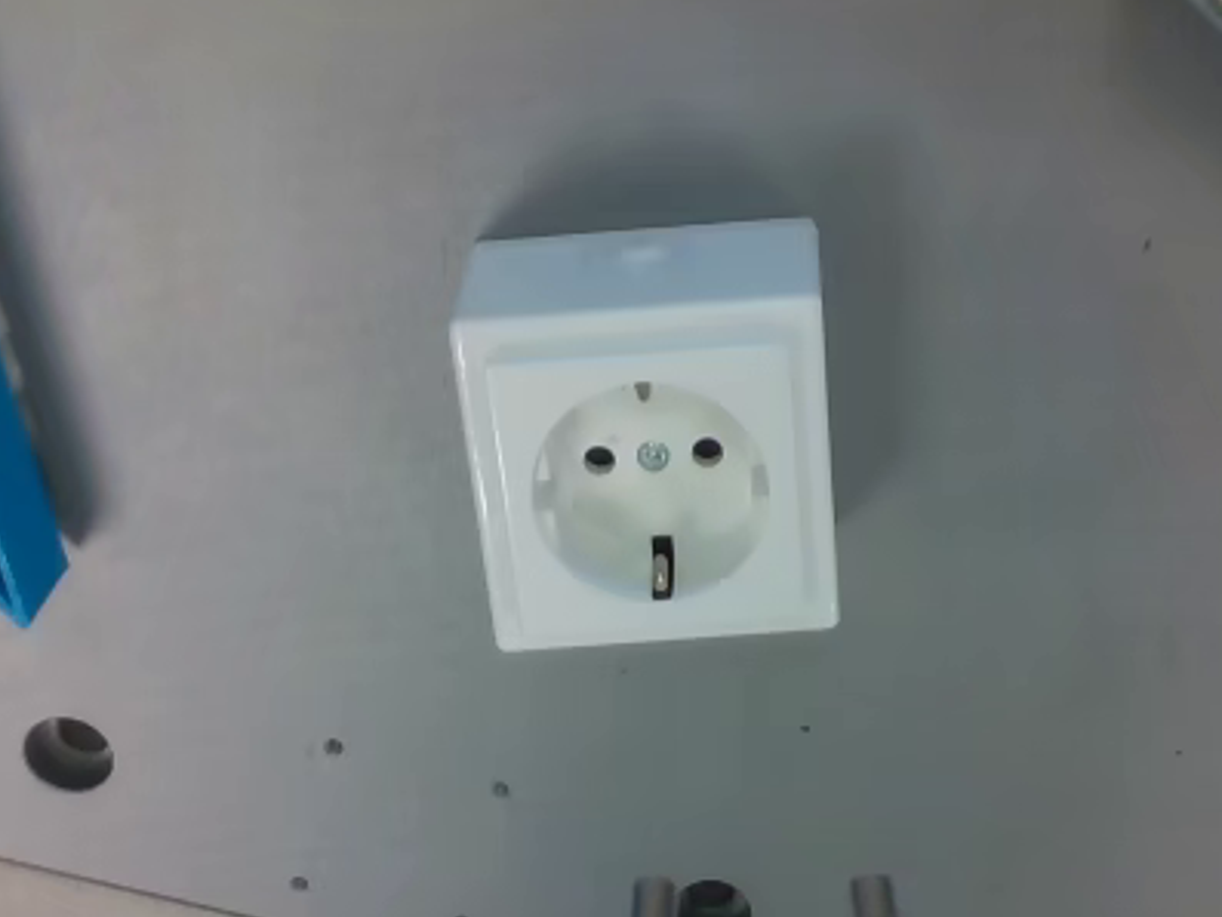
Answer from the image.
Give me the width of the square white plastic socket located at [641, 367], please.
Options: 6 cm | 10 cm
6 cm
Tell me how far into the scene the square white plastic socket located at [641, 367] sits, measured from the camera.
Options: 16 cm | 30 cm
30 cm
